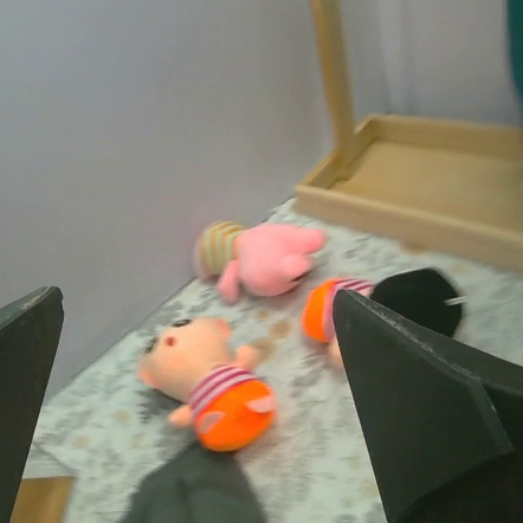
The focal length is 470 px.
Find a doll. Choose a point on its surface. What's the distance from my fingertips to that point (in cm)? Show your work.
Where the fingertips would meet: pixel (197, 299), depth ≈ 14.9 cm
Doll: pixel (191, 363), depth ≈ 50.5 cm
Forward = object depth − fingertip depth = 50.5 − 14.9 = 35.6 cm
Right of the fingertips ≈ -1.0 cm
Down from the fingertips ≈ 11.3 cm
Distance = √(forward² + right² + down²) = √(35.6² + (-1.0)² + 11.3²) = 37.4 cm
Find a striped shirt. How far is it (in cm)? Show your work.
Position in the image: (225, 378)
Edge pixels: (188, 403), (241, 369)
Span in pixels = √((241 − 188)² + (403 − 369)²) = 63 px
Actual span ≈ 6.7 cm
Distance from the camera = focal length × actual span ÷ span in pixels = 470 × 6.7 ÷ 63 = 50.0 cm
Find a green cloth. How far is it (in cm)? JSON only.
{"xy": [201, 486], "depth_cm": 47.9}
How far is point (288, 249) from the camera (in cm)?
59.8
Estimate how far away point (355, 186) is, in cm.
76.8
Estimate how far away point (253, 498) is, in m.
0.45
